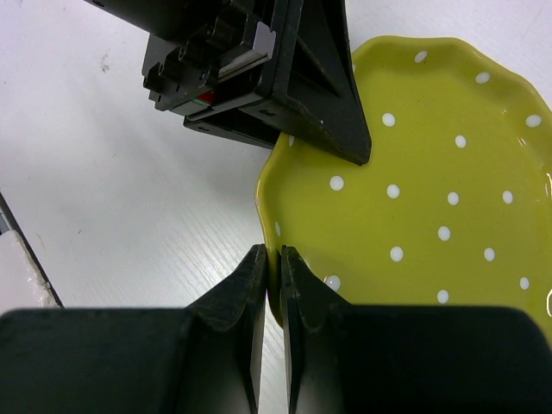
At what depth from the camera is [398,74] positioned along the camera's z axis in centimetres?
17.2

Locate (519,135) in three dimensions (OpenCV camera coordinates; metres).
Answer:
(0.129, -0.037, 0.176)

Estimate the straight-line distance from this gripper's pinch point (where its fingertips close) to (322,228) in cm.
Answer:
2.5

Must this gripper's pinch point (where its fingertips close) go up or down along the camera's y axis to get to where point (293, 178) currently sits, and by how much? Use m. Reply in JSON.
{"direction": "up", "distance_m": 0.033}

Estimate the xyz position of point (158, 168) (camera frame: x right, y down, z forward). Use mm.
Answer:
(-88, -29, 261)

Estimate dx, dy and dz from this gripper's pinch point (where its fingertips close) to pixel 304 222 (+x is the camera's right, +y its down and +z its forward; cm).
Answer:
(1.4, -1.4, 0.2)

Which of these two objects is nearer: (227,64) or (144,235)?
(227,64)

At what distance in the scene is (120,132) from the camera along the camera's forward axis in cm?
27.5

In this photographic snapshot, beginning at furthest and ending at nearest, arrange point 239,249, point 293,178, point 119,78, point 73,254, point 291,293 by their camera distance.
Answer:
point 119,78 > point 73,254 > point 239,249 > point 293,178 > point 291,293

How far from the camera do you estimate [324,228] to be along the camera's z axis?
153mm

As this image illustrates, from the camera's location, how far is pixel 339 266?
153 millimetres

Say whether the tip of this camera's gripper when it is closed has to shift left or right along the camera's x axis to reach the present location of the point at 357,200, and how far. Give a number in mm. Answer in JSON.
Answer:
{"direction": "right", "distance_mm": 39}

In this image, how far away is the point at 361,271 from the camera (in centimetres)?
15.4

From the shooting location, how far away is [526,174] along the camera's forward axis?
0.568ft

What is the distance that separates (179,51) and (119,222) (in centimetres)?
17.5

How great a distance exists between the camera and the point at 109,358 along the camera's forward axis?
0.03 meters

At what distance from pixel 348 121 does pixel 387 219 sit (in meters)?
0.05

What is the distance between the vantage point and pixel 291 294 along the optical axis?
0.302ft

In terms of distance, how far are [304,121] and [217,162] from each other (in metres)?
0.14

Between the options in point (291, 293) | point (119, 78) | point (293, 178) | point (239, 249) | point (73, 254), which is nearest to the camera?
point (291, 293)

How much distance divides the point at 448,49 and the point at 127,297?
25.3cm

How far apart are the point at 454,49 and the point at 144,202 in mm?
222

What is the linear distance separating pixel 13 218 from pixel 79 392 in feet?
1.05

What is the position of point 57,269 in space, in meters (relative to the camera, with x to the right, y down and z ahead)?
(-0.167, 0.050, 0.261)

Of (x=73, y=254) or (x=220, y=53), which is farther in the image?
(x=73, y=254)

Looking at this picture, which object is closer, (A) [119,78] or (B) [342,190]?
(B) [342,190]

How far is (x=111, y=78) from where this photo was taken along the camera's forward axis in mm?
287
